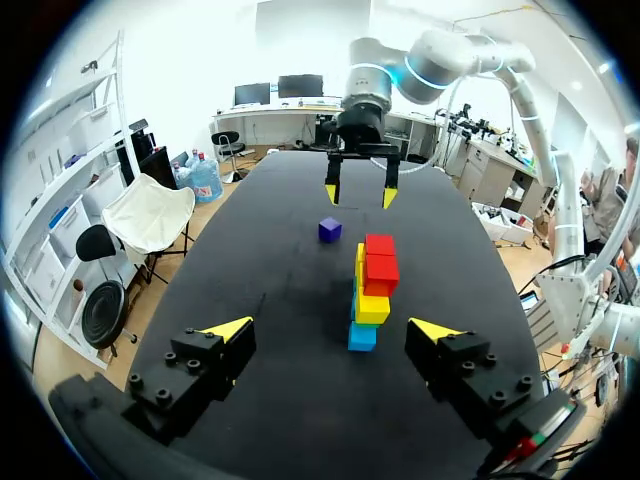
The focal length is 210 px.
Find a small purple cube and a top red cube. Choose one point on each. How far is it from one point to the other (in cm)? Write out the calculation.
Small purple cube: pixel (330, 229), depth ~ 37.6 cm
Top red cube: pixel (376, 244), depth ~ 22.3 cm
Offset across the image ~ 5.6 cm
Depth offset = 37.6 - 22.3 = 15.3 cm
Total distance = sqrt(offset across the image**2 + depth offset**2) = sqrt(5.6**2 + 15.3**2) = 16.3 cm
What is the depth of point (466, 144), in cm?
175.1
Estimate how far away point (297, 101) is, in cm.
239.9
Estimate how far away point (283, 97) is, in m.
2.403
